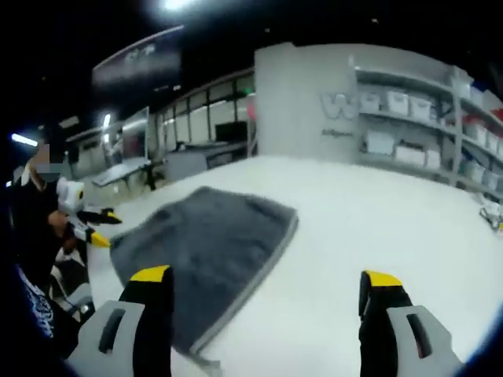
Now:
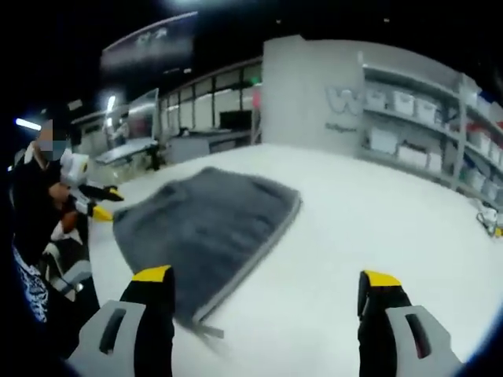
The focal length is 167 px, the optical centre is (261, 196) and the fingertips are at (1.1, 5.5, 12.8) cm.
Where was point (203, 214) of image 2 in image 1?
[198, 240]
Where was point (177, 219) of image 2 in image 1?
[172, 246]
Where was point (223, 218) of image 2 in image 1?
[218, 244]
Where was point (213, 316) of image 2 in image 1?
[210, 346]
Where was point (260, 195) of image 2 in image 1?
[255, 217]
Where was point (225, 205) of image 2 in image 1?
[219, 229]
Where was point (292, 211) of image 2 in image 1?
[289, 232]
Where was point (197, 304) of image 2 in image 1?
[194, 335]
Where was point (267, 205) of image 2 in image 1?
[262, 227]
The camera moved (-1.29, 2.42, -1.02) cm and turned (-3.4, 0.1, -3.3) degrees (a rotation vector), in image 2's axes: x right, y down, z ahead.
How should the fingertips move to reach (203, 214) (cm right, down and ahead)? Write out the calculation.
In image 1: (198, 240)
Lens distortion: too large to triangulate
Estimated depth: about 31.1 cm
Right of the camera: about -11.4 cm
Down from the camera: about 3.6 cm
Offset = (right, down, depth) - fingertips = (-11.4, 3.6, 31.1) - (1.1, 5.5, 12.8) = (-12.5, -1.9, 18.3) cm
Between the fingers? no
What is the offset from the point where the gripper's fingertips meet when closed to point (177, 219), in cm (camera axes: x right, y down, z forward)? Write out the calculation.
In image 1: (172, 246)
Lens distortion: too large to triangulate
Estimated depth: about 28.9 cm
Right of the camera: about -16.2 cm
Down from the camera: about 4.5 cm
Offset = (right, down, depth) - fingertips = (-16.2, 4.5, 28.9) - (1.1, 5.5, 12.8) = (-17.3, -1.0, 16.1) cm
Between the fingers? no
